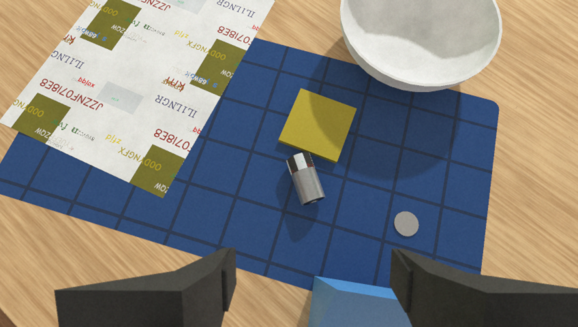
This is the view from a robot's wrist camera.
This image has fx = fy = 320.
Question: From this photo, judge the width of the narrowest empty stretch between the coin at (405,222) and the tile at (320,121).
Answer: 8.3 centimeters

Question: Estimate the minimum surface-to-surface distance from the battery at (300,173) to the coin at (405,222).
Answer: 7.7 centimeters

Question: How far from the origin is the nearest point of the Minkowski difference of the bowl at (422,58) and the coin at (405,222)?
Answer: 12.7 centimeters

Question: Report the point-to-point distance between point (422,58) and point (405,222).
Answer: 20.2 centimeters

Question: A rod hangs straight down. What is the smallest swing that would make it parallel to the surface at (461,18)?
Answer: 41 deg

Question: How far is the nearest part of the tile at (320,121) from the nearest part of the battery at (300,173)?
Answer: 0.5 centimeters

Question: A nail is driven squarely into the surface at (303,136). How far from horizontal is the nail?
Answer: 90 deg

